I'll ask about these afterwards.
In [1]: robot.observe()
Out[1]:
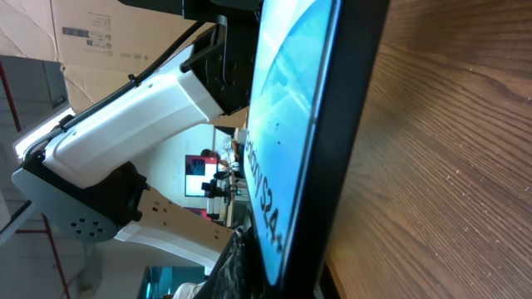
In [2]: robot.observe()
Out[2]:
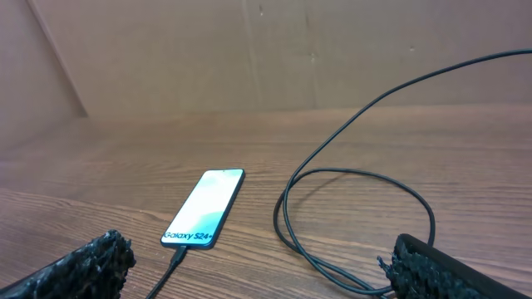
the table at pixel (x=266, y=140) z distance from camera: 54 cm
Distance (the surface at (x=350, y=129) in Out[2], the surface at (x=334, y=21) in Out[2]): 22 cm
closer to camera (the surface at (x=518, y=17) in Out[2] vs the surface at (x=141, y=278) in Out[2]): the surface at (x=141, y=278) in Out[2]
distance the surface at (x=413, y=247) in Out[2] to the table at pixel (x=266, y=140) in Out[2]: 47 cm
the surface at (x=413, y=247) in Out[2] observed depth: 8 cm
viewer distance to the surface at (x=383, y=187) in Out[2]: 36 cm
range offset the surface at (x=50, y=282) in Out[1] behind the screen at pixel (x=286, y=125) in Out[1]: 391 cm
